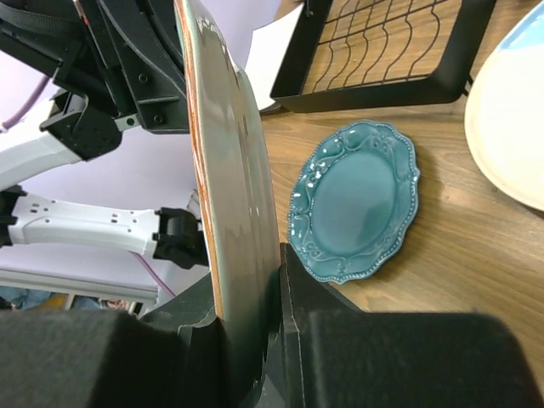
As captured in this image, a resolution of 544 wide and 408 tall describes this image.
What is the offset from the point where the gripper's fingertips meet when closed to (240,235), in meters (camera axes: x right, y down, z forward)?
(-0.002, -0.012, -0.064)

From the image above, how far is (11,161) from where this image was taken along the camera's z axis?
0.364 metres

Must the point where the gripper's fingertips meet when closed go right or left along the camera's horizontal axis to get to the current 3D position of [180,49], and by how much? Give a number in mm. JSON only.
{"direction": "left", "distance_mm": 57}

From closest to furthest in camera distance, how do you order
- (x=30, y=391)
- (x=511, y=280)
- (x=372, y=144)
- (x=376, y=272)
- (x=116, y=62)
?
(x=30, y=391)
(x=116, y=62)
(x=511, y=280)
(x=376, y=272)
(x=372, y=144)

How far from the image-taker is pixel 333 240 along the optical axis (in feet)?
1.384

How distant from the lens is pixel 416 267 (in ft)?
1.086

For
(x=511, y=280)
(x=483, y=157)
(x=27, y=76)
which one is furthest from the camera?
(x=27, y=76)

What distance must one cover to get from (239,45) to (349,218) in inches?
23.19

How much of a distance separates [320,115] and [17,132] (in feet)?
1.300

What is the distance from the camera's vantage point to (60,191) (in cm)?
72.1

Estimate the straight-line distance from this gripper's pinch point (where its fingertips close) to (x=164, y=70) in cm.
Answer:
14.1

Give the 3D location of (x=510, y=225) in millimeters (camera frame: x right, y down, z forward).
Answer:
(197, 16, 275)

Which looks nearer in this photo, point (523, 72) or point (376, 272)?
point (523, 72)

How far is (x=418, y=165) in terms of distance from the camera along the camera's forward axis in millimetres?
361

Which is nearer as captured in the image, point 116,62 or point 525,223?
point 116,62

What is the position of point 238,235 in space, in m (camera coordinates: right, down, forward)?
(-0.009, 0.008, 0.084)

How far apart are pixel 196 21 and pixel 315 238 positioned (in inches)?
14.93

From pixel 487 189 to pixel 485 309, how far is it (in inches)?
4.15

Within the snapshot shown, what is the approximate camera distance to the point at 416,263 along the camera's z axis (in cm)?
33.3

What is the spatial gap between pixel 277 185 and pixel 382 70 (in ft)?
0.794

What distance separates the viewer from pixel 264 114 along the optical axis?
66.8cm

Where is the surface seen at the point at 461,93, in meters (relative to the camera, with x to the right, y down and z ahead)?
(0.183, -0.110, 0.323)

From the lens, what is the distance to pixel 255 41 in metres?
0.750

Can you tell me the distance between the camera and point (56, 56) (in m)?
0.283

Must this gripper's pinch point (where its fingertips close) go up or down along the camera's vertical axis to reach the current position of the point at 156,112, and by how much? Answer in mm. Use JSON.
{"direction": "up", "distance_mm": 90}

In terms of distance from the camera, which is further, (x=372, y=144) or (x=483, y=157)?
(x=372, y=144)

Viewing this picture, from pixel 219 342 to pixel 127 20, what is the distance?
8.83 inches
